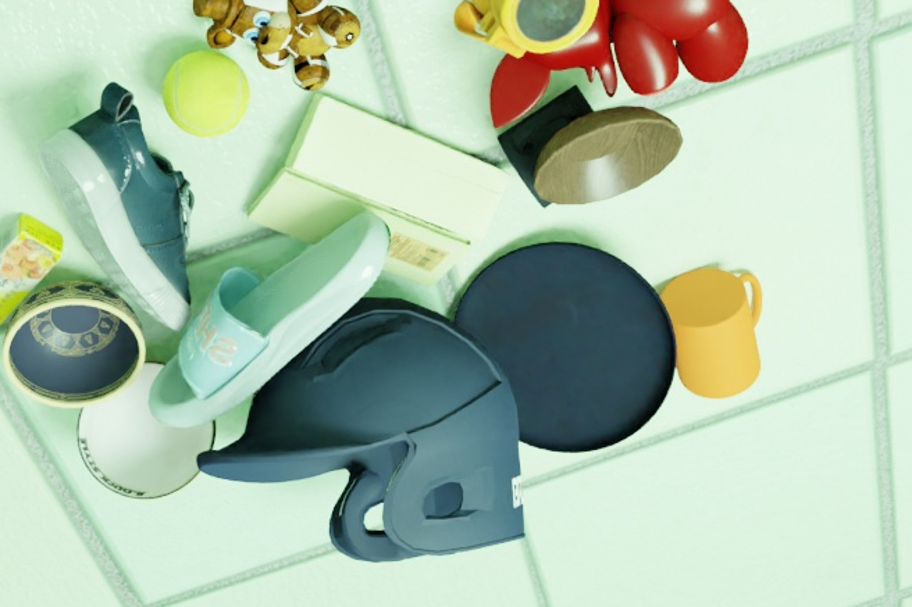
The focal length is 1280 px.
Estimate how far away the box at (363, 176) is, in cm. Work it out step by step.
Edge pixels: (287, 156), (485, 235)
Real span across the line of sight ≈ 17.7 cm
Span in pixels = √((485 - 287)² + (235 - 156)²) = 213 px
Distance from the camera = focal length × real span / span in pixels = 1280 × 17.7 / 213 = 106.4 cm
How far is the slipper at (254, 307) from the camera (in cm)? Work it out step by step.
Edge pixels: (153, 415), (378, 217)
Real span across the line of sight ≈ 24.3 cm
Span in pixels = √((378 - 153)² + (415 - 217)²) = 300 px
Distance from the camera = focal length × real span / span in pixels = 1280 × 24.3 / 300 = 103.7 cm
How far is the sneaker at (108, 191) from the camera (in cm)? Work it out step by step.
Edge pixels: (57, 131), (182, 328)
Real span across the line of sight ≈ 18.2 cm
Span in pixels = √((182 - 57)² + (328 - 131)²) = 233 px
Distance from the camera = focal length × real span / span in pixels = 1280 × 18.2 / 233 = 100.0 cm
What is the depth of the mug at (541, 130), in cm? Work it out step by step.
Edge pixels: (511, 165), (593, 111)
Real span across the line of sight ≈ 7.8 cm
Span in pixels = √((593 - 511)² + (165 - 111)²) = 98 px
Distance from the camera = focal length × real span / span in pixels = 1280 × 7.8 / 98 = 101.9 cm
